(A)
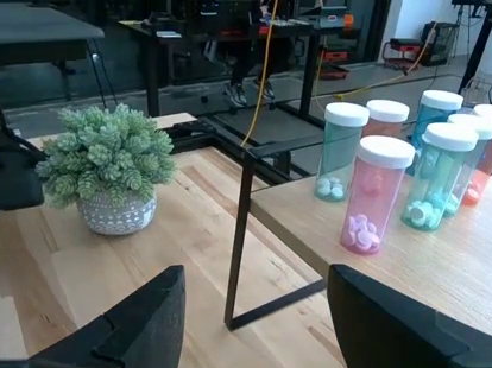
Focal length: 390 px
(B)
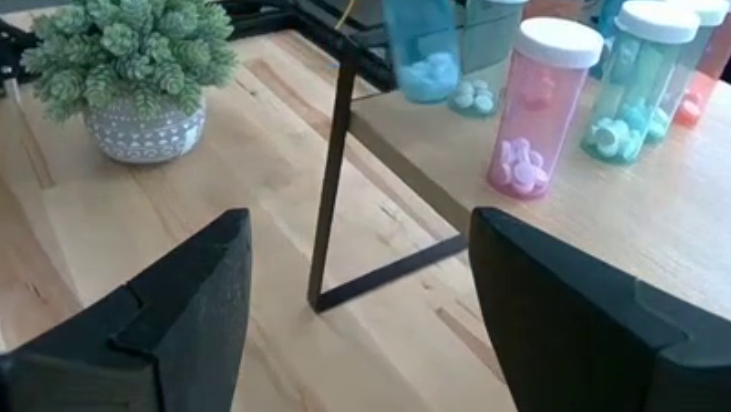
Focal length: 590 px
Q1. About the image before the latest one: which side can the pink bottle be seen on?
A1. right

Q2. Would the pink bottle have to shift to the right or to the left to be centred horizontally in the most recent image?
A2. left

